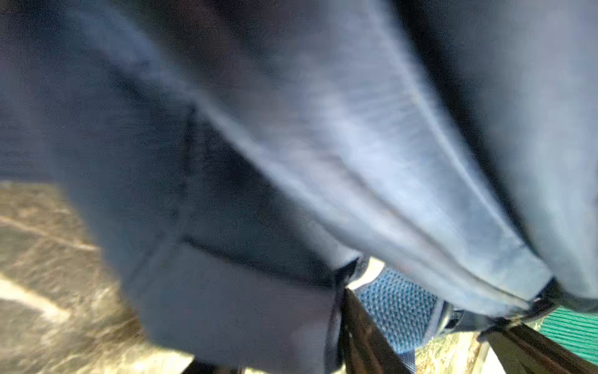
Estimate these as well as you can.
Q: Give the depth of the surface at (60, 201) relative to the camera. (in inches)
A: roughly 2.6in
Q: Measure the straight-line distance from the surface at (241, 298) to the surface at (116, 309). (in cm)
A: roughly 4.9cm
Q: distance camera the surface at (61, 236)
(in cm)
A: roughly 6.7cm
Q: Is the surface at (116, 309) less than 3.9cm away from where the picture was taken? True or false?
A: false
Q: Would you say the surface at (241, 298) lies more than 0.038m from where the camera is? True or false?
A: true
